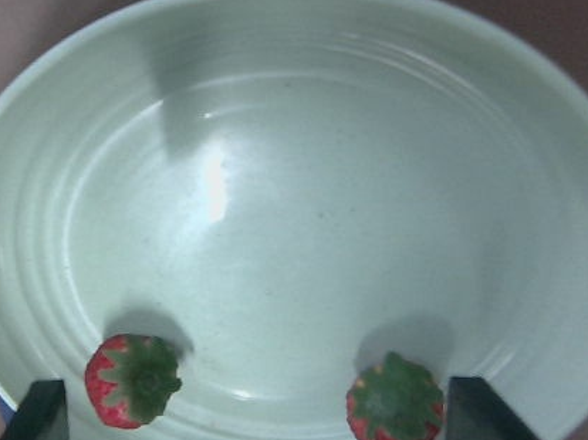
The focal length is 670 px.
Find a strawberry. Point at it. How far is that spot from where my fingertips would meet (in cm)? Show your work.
Where the fingertips would meet: pixel (256, 393), depth ≈ 15.9 cm
Strawberry: pixel (129, 375), depth ≈ 21.3 cm
Forward = object depth - fingertip depth = 21.3 - 15.9 = 5.4 cm
Right of the fingertips ≈ -3.7 cm
Down from the fingertips ≈ 0.7 cm
Distance = √(forward² + right² + down²) = √(5.4² + (-3.7)² + 0.7²) = 6.6 cm
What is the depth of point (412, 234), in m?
0.191
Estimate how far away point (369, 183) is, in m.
0.183
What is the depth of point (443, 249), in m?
0.192
